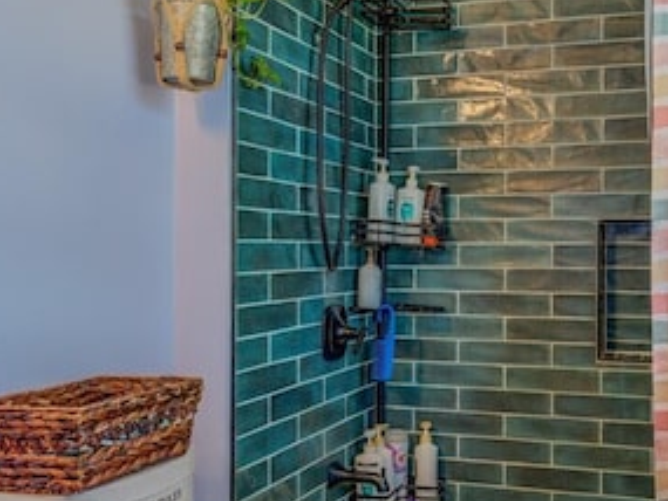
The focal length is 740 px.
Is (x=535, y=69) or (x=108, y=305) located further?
(x=535, y=69)

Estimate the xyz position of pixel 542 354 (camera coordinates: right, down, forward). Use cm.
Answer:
(73, 36, 249)

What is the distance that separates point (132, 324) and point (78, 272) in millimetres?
208

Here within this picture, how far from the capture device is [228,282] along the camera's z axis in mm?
1958

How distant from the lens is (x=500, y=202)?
8.42 ft

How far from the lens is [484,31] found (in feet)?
8.50

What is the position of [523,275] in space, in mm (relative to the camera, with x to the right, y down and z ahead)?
(668, 86, 2524)

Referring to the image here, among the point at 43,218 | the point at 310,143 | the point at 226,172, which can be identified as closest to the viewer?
the point at 43,218

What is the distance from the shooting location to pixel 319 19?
2416mm

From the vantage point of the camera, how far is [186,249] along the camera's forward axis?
199 cm

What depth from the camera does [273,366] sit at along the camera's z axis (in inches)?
84.0

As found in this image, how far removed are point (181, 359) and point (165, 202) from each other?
404 mm

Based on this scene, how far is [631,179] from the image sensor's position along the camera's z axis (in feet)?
7.75

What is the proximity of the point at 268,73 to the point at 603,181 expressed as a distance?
1.20m

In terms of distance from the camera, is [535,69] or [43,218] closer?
[43,218]

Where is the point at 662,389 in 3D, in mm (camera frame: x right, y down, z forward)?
(752, 320, 1595)

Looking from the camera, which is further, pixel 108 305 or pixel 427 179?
pixel 427 179

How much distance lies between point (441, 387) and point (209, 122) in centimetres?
127

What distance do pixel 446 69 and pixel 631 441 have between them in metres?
1.46

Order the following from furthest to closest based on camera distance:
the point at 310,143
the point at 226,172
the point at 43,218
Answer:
the point at 310,143 → the point at 226,172 → the point at 43,218

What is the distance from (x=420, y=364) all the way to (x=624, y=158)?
1022 mm

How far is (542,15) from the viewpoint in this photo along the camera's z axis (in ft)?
8.22

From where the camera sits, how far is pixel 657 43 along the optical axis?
1.62 meters
